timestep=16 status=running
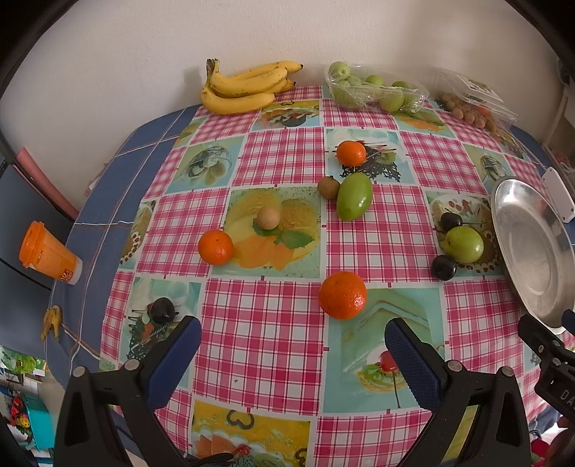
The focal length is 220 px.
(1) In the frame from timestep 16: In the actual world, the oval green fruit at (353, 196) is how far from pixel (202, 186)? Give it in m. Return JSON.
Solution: {"result_m": 0.206}
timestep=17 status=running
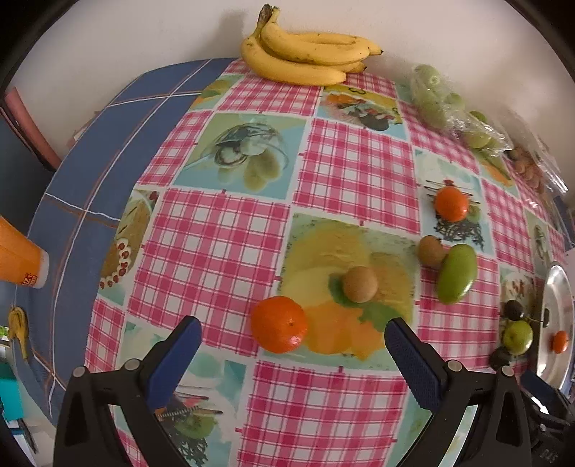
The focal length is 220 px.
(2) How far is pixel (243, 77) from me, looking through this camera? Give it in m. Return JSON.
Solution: {"result_m": 0.261}
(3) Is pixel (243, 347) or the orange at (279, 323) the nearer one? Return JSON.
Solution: {"result": "orange at (279, 323)"}
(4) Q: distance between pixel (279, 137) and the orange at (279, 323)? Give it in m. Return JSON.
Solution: {"result_m": 0.183}
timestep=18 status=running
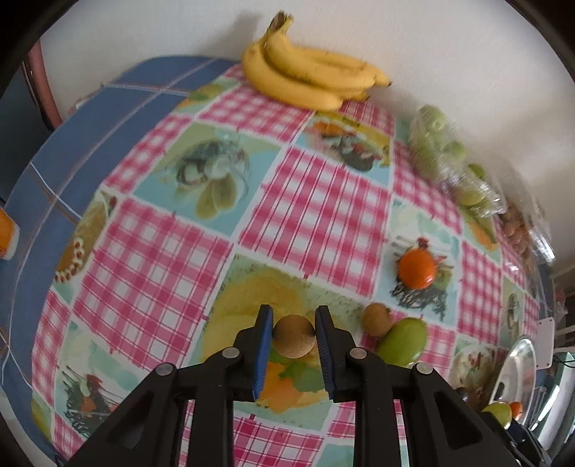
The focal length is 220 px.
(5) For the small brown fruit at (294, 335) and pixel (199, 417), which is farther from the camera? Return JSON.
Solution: {"result": "small brown fruit at (294, 335)"}
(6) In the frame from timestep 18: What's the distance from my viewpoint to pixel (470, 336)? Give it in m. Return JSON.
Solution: {"result_m": 0.185}
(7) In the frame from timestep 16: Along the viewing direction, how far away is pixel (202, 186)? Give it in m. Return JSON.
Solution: {"result_m": 0.285}
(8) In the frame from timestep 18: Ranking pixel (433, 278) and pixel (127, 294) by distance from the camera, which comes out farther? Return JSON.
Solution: {"result": "pixel (433, 278)"}
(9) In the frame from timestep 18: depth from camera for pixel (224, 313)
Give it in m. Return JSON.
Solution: {"result_m": 0.152}
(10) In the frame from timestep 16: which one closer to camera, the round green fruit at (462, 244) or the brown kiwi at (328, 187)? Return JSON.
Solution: {"result": "round green fruit"}
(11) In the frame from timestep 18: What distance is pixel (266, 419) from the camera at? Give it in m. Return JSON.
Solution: {"result_m": 0.129}
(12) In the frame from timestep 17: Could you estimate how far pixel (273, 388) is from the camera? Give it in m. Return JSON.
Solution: {"result_m": 0.137}
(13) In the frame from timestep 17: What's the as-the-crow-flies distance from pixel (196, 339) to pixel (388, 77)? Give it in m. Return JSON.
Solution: {"result_m": 0.469}
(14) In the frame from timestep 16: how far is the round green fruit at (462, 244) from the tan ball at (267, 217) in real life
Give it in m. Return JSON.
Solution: {"result_m": 0.200}
